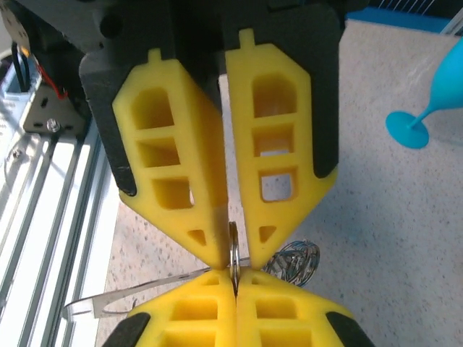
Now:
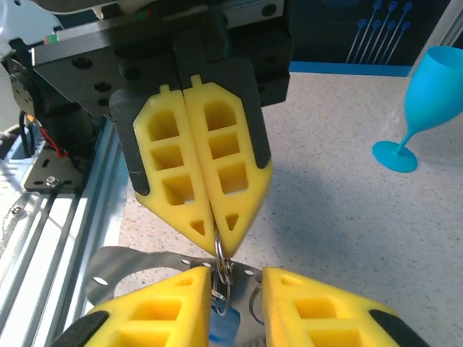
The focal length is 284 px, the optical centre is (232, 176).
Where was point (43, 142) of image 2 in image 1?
[40, 77]
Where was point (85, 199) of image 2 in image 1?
[88, 146]
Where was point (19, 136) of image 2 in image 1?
[12, 65]
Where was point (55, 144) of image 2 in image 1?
[53, 84]
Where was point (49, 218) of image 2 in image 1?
[52, 164]
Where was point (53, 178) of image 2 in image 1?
[53, 122]
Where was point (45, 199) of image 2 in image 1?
[47, 142]
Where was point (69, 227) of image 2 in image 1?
[72, 174]
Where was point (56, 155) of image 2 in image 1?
[55, 95]
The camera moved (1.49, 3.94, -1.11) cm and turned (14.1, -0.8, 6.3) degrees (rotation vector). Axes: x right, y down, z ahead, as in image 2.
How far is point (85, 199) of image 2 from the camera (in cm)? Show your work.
Match in image 1: (88, 146)
Lens distortion: small
With the camera's turn undone = (88, 146) rotated by (-14.1, 0.8, -6.3) degrees = (93, 232)
Shift in y = 232 - 199 = 33 px
Pixels from centre = 232 - 176 = 56 px
Depth = (focal length * move down - pixels from centre * move ahead) / shift = (284 * 3.94 - 56 * (-1.11)) / 33 = (1118.96 - (-62.16)) / 33 = 1181.12 / 33 = 35.8 cm
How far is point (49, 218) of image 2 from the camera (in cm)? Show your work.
Match in image 1: (52, 164)
Lens distortion: small
With the camera's turn undone = (52, 164) rotated by (-14.1, 0.8, -6.3) degrees = (56, 255)
Shift in y = 255 - 218 = 37 px
Pixels from centre = 255 - 176 = 79 px
Depth = (focal length * move down - pixels from centre * move ahead) / shift = (284 * 3.94 - 79 * (-1.11)) / 37 = (1118.96 - (-87.69)) / 37 = 1206.65 / 37 = 32.6 cm
